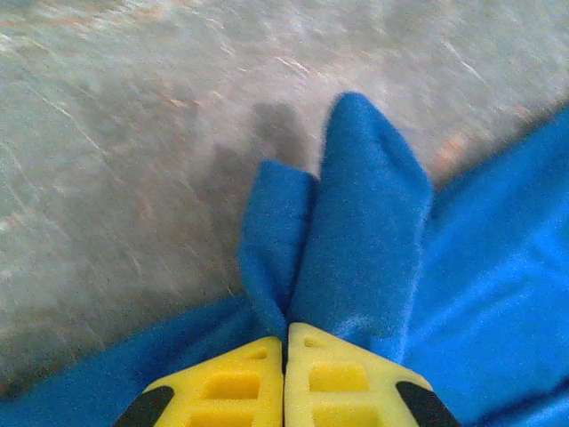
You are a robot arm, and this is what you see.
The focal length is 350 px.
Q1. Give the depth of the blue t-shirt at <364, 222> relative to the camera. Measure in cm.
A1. Around 10.0 centimeters.

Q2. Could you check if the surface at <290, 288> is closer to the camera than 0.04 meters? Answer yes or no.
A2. No.

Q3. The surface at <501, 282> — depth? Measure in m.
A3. Around 0.171 meters.

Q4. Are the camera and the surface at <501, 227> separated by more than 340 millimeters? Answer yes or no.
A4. No.

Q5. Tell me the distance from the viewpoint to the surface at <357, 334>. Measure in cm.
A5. Around 10.1 centimeters.

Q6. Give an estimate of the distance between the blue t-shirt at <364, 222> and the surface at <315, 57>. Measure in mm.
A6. Around 61 millimeters.

